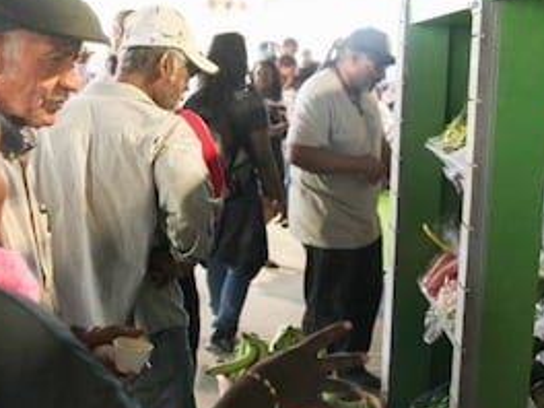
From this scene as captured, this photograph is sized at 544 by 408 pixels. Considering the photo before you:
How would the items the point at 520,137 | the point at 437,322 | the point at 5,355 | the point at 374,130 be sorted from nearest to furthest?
the point at 5,355 → the point at 520,137 → the point at 437,322 → the point at 374,130

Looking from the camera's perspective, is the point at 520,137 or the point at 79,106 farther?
the point at 79,106

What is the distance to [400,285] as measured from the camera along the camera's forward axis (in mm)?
3039

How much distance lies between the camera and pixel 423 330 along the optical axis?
3.10 meters

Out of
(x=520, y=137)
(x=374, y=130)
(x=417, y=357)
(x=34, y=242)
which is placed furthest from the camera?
(x=374, y=130)

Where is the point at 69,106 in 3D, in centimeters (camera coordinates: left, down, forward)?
(56, -27, 221)

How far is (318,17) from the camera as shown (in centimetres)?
1416

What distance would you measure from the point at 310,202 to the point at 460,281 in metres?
2.03

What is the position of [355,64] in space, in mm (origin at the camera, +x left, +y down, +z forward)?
(-396, -653, 3581)

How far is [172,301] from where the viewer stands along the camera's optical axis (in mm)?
2365

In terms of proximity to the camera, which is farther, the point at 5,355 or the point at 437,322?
the point at 437,322

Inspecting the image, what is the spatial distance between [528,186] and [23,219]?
1.21 meters

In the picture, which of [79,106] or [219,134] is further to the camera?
[219,134]

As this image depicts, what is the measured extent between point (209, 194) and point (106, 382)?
1.36 m

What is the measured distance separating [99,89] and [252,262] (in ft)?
7.57

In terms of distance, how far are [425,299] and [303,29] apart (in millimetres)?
11715

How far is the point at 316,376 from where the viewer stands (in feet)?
4.56

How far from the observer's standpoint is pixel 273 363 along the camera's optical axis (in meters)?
1.34

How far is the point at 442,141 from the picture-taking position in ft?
8.78

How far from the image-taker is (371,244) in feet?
12.7

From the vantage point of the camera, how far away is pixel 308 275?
3998 millimetres

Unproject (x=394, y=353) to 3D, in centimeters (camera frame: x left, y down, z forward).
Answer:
(-51, 62, 310)

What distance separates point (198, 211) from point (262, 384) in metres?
1.02
